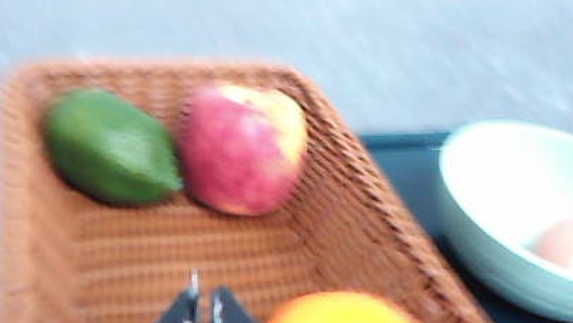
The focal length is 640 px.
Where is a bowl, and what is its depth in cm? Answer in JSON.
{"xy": [514, 176], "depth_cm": 41.4}
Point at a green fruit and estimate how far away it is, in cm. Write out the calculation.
Position in the image: (109, 148)
Edges: (48, 115), (179, 188)
Size in the image = √((179 - 48)² + (188 - 115)²) = 150 px
True size ≈ 8.4 cm
Distance from the camera = focal length · true size / size in the image = 640 · 8.4 / 150 = 35.8 cm
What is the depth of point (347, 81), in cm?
56.0
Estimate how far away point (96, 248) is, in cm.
34.7
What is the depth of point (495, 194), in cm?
40.9
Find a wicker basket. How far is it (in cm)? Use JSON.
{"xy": [89, 271], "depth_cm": 33.3}
